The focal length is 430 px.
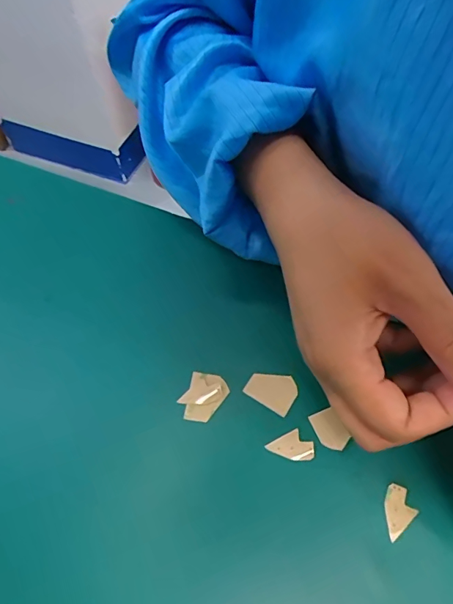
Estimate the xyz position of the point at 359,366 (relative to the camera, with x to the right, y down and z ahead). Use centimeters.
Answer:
(5.5, 2.7, 17.8)

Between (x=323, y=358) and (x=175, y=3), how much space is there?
0.234m

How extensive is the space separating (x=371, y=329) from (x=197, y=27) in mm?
211

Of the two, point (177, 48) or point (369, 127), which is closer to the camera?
point (369, 127)

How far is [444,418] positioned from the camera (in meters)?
0.182

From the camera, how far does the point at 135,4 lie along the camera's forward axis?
0.862 feet

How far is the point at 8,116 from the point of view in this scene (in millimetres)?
1208

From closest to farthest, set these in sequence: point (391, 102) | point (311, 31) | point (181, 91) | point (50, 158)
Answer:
point (391, 102) < point (311, 31) < point (181, 91) < point (50, 158)

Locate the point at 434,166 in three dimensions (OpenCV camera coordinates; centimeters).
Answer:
(8.2, -5.4, 16.7)

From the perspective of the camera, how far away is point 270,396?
0.266 meters

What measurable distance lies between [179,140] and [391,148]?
11.7cm

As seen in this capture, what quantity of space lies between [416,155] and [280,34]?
0.094 metres

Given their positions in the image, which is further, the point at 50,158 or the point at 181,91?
the point at 50,158

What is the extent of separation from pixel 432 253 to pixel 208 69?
0.537 ft

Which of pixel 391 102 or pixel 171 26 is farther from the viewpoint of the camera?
pixel 171 26

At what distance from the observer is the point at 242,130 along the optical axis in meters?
0.197

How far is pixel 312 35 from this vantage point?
0.192 m

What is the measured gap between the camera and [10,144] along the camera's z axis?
1356 millimetres

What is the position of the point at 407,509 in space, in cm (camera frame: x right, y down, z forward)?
(9.7, 11.1, 23.3)

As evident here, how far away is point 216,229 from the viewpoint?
0.782 ft

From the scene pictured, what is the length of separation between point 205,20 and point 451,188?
0.190 metres

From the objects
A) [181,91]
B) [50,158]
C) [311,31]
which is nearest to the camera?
[311,31]

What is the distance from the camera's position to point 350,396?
180 mm
